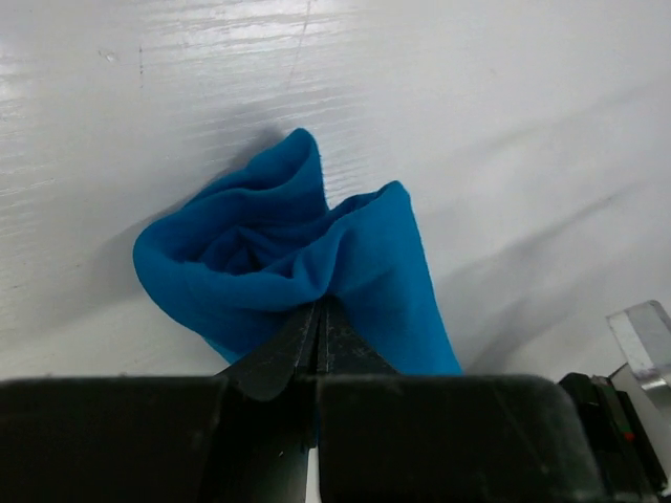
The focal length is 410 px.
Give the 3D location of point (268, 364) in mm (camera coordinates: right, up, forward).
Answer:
(-14, -22, 84)

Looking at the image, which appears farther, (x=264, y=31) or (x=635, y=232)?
(x=635, y=232)

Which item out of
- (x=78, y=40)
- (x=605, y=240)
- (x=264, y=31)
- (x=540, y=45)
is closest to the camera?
(x=78, y=40)

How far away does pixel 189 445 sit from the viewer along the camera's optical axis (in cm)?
3.1

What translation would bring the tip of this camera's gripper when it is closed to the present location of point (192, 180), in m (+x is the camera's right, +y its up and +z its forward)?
(-0.048, 0.044, 0.001)

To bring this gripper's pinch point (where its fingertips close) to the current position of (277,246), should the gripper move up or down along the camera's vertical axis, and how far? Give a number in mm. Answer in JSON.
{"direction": "up", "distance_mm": 20}

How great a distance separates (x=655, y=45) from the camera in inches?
10.55

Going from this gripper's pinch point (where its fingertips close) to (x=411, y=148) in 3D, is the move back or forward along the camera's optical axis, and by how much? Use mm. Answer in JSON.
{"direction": "forward", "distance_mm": 47}

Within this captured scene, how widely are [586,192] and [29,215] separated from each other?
0.325 m

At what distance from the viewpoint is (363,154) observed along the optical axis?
18.4 centimetres

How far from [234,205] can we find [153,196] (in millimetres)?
29

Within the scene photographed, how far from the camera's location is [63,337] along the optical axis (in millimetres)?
148

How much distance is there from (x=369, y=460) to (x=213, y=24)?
0.482ft

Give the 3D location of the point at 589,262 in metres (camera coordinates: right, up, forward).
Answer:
(0.208, -0.004, 0.337)

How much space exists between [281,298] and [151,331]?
7.4 centimetres

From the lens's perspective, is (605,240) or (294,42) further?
(605,240)

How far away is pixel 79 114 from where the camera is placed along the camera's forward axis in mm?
126

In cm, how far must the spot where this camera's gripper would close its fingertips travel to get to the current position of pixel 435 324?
4.2

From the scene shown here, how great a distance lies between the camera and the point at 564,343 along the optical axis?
14.58 inches

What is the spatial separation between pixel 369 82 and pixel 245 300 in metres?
0.107

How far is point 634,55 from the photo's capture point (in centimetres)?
26.1

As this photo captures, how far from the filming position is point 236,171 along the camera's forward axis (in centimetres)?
15.0

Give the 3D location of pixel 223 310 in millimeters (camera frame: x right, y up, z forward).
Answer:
(-37, -17, 131)

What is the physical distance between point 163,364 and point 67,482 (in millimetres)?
157

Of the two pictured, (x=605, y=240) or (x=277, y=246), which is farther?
(x=605, y=240)

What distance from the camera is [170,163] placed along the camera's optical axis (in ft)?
0.475

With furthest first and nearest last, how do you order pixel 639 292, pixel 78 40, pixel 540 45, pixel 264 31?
1. pixel 639 292
2. pixel 540 45
3. pixel 264 31
4. pixel 78 40
